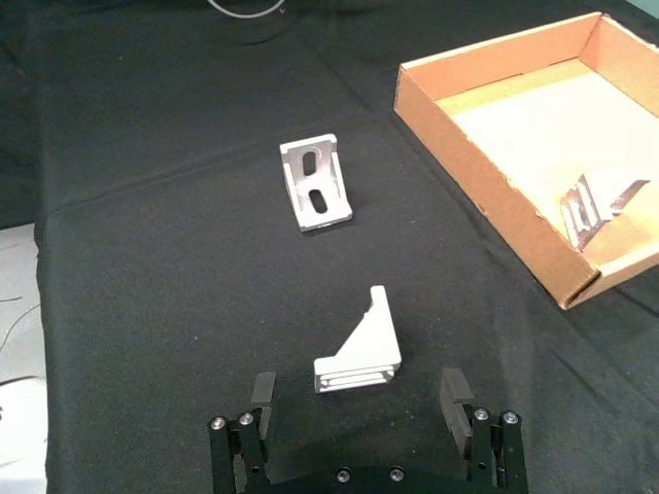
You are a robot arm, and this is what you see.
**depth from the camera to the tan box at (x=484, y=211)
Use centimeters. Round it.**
27 cm.

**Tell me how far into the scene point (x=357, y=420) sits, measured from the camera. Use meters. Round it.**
0.20 m.

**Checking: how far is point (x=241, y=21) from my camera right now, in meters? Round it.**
0.40 m.

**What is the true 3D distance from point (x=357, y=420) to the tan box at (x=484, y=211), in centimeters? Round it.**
16 cm.

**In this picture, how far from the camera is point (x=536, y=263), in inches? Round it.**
10 in.

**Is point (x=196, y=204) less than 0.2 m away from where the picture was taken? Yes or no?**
No.

